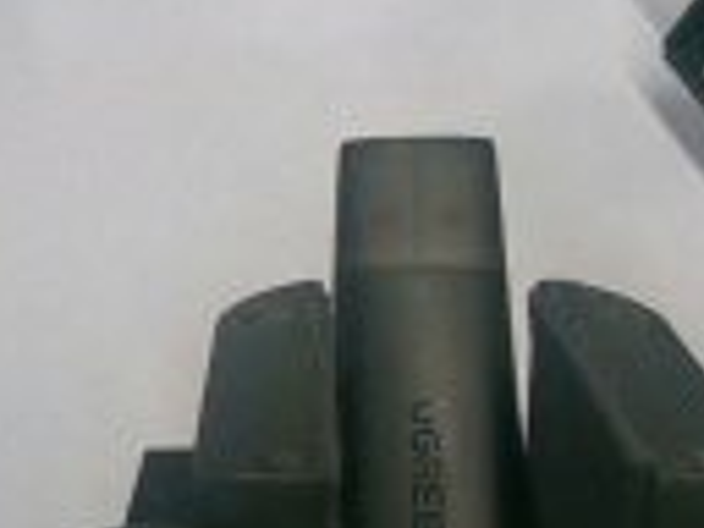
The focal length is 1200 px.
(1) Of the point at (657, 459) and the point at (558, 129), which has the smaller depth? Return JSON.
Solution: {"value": "point at (657, 459)"}
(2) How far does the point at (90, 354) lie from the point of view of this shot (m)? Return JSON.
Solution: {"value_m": 0.195}
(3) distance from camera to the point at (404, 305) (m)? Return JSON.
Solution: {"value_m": 0.120}
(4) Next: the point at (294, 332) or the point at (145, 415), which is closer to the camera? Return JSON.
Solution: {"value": "point at (294, 332)"}
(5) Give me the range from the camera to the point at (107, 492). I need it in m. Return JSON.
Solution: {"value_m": 0.179}
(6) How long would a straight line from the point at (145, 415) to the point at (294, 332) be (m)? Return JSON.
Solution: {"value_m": 0.089}
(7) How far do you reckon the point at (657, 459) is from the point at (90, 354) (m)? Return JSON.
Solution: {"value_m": 0.133}
